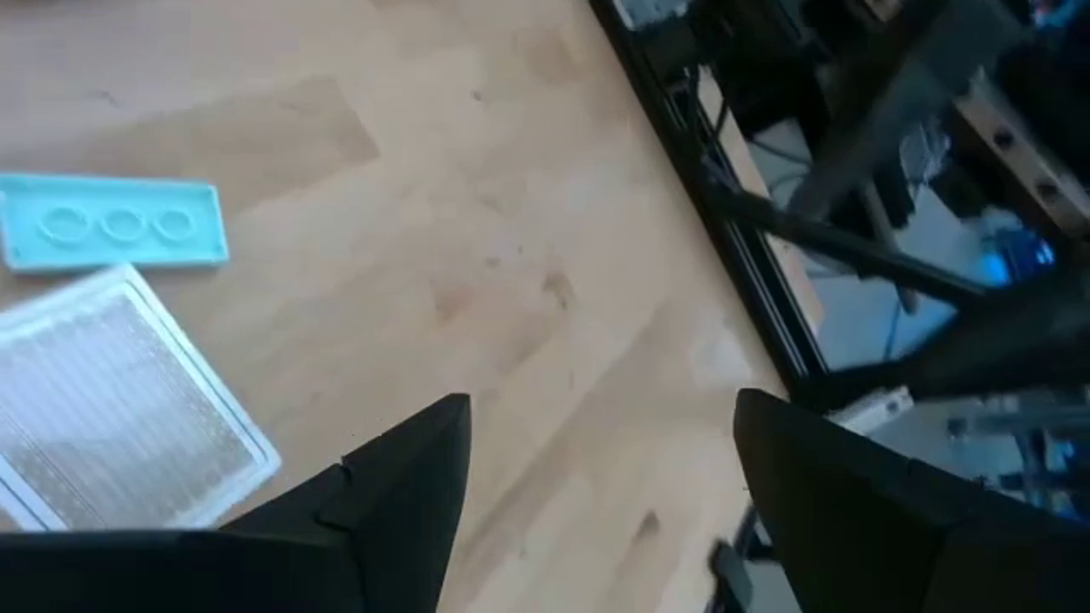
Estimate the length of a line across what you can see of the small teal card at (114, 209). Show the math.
True size ≈ 3.1 cm
Edges: (114, 177), (114, 263)
Size in pixels = 263 - 177 = 86 px
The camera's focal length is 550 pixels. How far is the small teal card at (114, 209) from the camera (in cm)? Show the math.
Distance = focal length · true size / size in pixels = 550 · 3.1 / 86 = 19.8 cm
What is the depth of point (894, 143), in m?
0.155
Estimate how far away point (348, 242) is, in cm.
27.0
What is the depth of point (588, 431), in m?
0.352
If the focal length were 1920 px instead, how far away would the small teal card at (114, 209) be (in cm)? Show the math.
Distance = focal length · true size / size in pixels = 1920 · 3.1 / 86 = 69.2 cm
